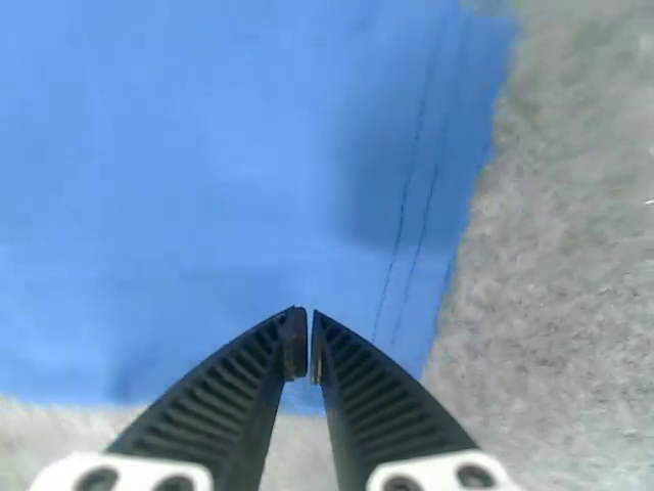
need distance pixel x=176, y=132 to pixel x=332, y=193
A. 3.7 centimetres B. 2.5 centimetres C. 5.6 centimetres D. 8.5 centimetres

C. 5.6 centimetres

i need the depth for pixel x=489, y=346
A. 19.1 centimetres B. 9.3 centimetres

A. 19.1 centimetres

For my depth test, please say which of pixel x=616, y=377 and pixel x=332, y=193 is the farther object.
A. pixel x=616, y=377 B. pixel x=332, y=193

A. pixel x=616, y=377

i need the depth for pixel x=61, y=269
A. 17.4 centimetres B. 26.5 centimetres

A. 17.4 centimetres

Find the depth of pixel x=176, y=132.
A. 15.4 centimetres B. 7.3 centimetres

A. 15.4 centimetres

Give me the direct distance from pixel x=616, y=377 to pixel x=353, y=68.
A. 73.6 centimetres B. 35.1 centimetres C. 16.7 centimetres D. 8.0 centimetres

C. 16.7 centimetres

